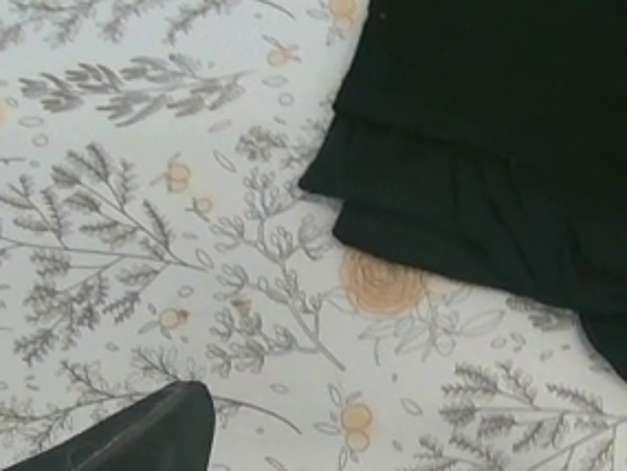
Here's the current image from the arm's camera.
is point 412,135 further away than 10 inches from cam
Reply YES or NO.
YES
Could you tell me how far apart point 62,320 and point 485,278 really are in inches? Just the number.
7
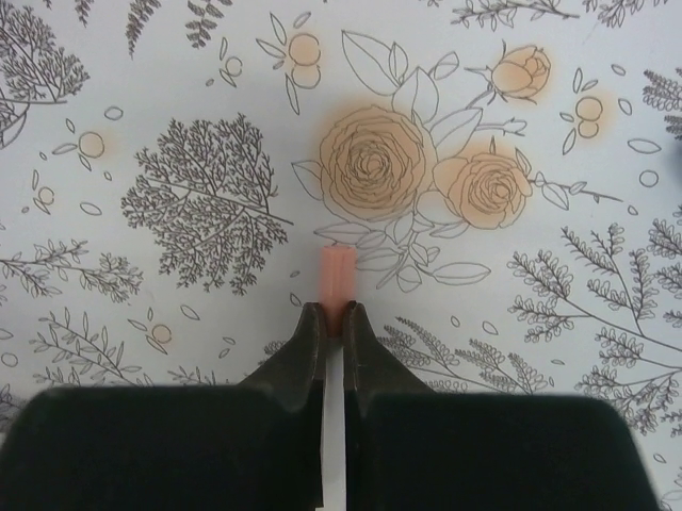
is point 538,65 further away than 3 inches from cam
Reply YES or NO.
YES
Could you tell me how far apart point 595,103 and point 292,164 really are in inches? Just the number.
4
